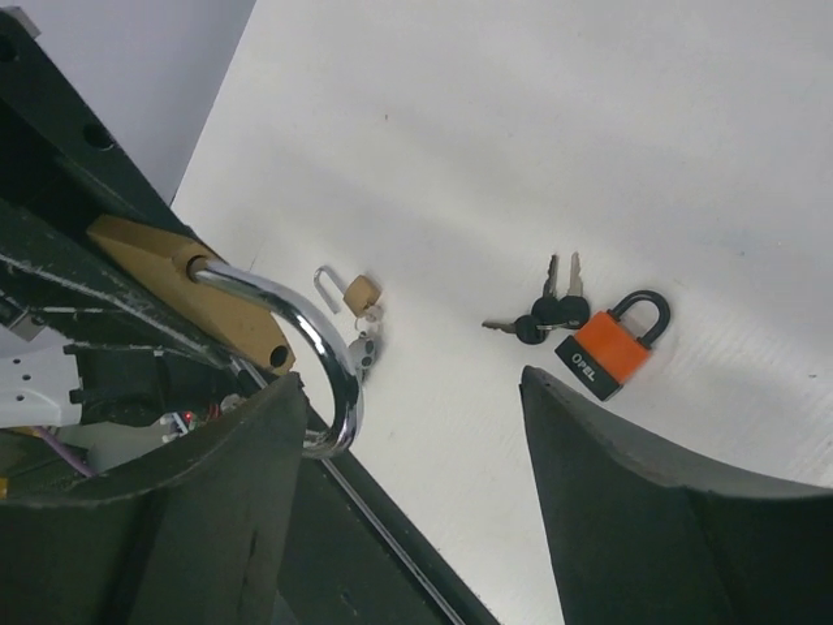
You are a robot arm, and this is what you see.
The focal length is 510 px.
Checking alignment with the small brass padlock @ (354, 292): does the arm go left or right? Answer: From the hand's current position, the small brass padlock @ (354, 292) is to the left.
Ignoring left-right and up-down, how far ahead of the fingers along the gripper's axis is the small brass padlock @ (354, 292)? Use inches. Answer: The axial distance from the jaws to the small brass padlock @ (354, 292) is 9.0in.
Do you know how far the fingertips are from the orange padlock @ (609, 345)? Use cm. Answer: The distance from the fingertips to the orange padlock @ (609, 345) is 21.0cm.
